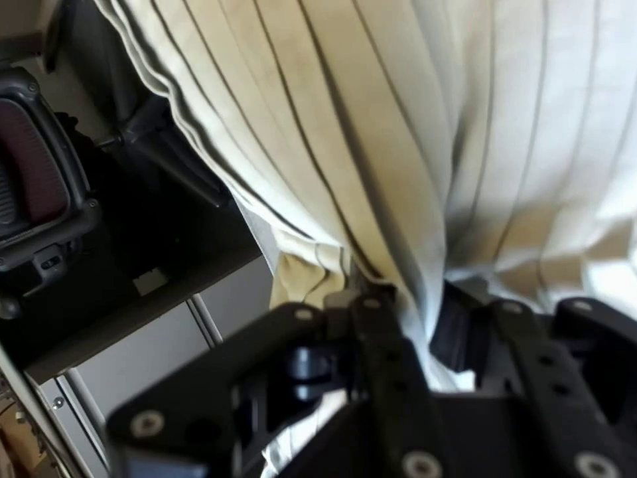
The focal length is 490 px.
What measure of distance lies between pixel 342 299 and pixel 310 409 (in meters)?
0.03

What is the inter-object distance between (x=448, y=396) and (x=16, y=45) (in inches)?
82.39

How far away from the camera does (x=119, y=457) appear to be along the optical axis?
0.07 meters

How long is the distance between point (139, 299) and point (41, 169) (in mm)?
514

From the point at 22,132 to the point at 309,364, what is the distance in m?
1.12

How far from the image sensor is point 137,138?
4.293ft

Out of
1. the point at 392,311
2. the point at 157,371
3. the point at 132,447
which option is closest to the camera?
the point at 132,447

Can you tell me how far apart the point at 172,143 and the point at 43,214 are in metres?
0.40

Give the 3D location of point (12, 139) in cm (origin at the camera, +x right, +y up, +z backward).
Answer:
(-64.8, 21.2, -99.3)

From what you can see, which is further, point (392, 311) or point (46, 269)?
point (46, 269)

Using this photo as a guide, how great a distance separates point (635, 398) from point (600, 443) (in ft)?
0.12

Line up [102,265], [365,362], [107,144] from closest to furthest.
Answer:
[365,362], [107,144], [102,265]

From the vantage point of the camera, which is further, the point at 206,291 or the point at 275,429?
the point at 206,291

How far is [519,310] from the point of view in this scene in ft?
0.40

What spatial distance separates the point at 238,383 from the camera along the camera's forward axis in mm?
95

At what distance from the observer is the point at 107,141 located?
129.2 cm

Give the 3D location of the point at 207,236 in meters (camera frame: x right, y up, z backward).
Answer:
(-0.362, 0.010, -1.563)

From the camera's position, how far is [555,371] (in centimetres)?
9.5

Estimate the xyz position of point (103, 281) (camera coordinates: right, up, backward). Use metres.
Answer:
(-0.656, -0.129, -1.446)

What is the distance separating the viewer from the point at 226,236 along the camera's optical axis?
1.49 meters

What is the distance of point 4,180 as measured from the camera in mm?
971

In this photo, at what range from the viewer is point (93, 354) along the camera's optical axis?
0.93 meters

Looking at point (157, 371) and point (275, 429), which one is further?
point (157, 371)
